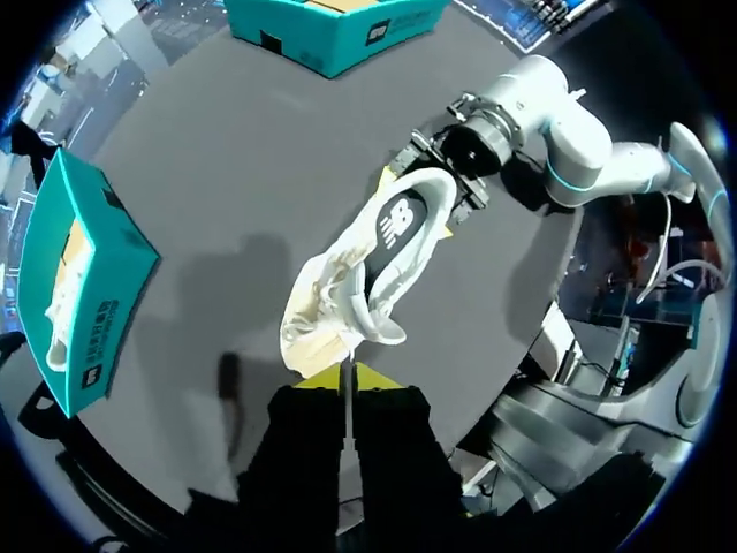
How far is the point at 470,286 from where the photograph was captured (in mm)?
361

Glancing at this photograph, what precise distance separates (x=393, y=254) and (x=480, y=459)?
88.9 cm

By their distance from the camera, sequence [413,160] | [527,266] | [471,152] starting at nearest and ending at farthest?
[471,152] → [413,160] → [527,266]

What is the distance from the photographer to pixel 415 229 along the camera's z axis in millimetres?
297

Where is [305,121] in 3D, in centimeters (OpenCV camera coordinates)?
(-8.4, -23.6, 31.3)

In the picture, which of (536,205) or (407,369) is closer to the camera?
(407,369)

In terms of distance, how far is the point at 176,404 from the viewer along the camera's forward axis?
0.281m

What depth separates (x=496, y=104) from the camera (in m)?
0.217

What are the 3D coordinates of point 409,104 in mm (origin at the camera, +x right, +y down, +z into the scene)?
(85, -296, 340)

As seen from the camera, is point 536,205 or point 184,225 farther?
point 536,205

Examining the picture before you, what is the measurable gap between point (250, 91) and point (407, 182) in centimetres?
32.2

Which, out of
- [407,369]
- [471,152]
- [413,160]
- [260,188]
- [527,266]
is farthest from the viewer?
[527,266]

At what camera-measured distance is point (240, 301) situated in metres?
0.304

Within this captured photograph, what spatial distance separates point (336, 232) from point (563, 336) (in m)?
0.947

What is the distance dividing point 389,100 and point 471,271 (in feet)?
1.040

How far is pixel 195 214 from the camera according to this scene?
289mm

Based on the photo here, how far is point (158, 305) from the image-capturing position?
279mm

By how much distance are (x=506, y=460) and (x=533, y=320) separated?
0.509 meters

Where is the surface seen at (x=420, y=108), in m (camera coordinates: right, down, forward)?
(0.105, -0.291, 0.344)

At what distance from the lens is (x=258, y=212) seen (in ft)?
1.004

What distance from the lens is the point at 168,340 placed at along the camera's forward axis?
0.282m

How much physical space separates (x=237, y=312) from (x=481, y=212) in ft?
1.340

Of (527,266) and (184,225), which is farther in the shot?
(527,266)
